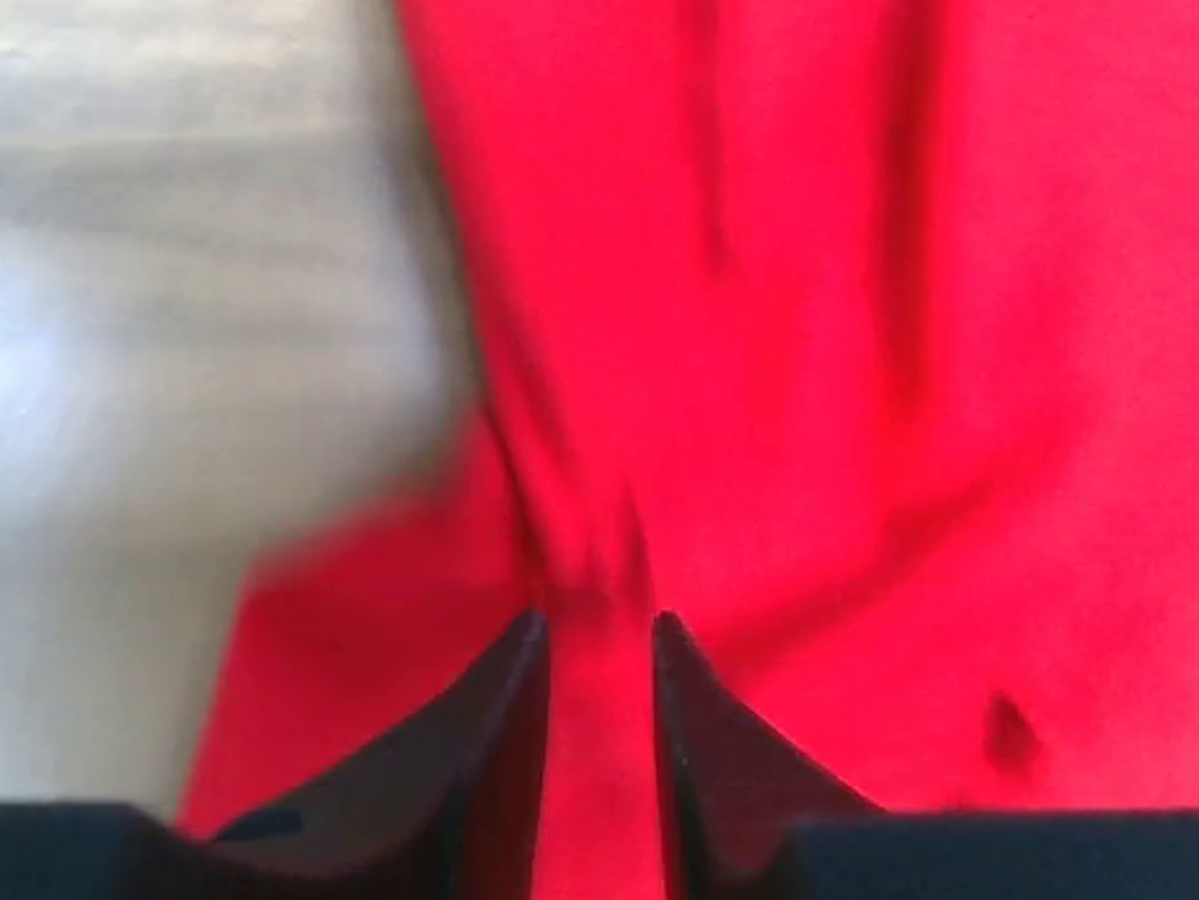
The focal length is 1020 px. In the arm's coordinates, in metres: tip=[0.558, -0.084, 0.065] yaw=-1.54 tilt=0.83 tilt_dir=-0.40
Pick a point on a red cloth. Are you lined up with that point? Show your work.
Red cloth: pixel (936, 231)
Going straight down, the gripper lands at: (507, 582)
Offset right in the image ≈ 0.087 m
Offset up in the image ≈ 0.066 m
Image right, in the arm's axes = (cos(yaw), sin(yaw)) = (cos(-1.54), sin(-1.54)) = (0.031, -1.000)
Image up, in the arm's axes = (-sin(yaw), cos(yaw)) = (1.000, 0.031)
Move = offset right × image right + offset up × image up = 0.087 × (0.031, -1.000) + 0.066 × (1.000, 0.031) = (0.069, -0.085) m
New position = tip + move = (0.558, -0.084) + (0.069, -0.085) = (0.627, -0.169) m
Length of the move = √(0.069² + (-0.085)²) = 0.109 m
Lined up (within 0.02 m)? 0.109 ≥ 0.02, so no
